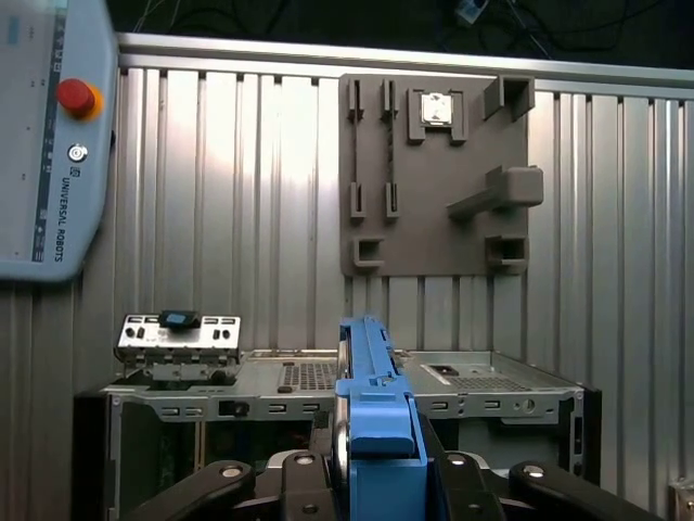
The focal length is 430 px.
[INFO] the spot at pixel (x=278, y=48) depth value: 0.461 m
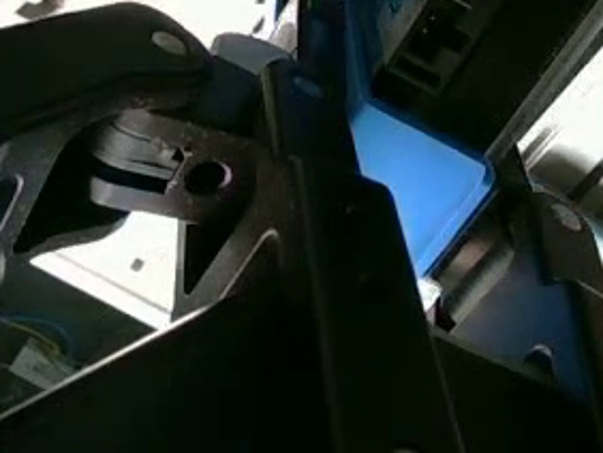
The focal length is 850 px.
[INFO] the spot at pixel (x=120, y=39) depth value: 0.104 m
